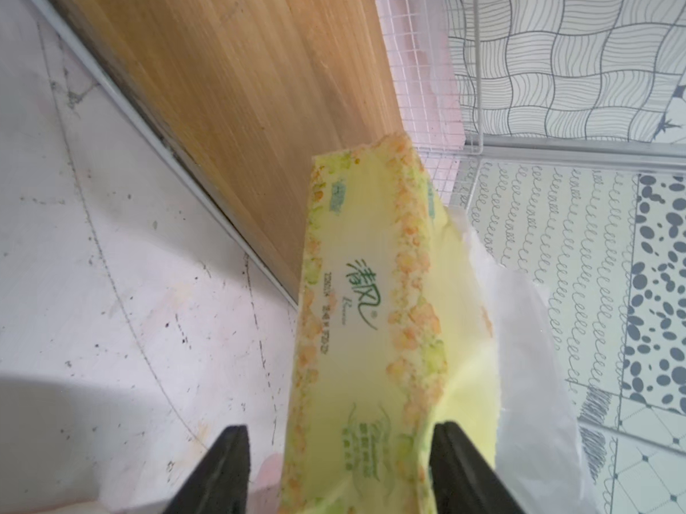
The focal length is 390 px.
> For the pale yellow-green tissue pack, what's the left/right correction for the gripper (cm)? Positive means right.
0.2
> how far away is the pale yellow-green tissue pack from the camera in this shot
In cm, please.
9.5
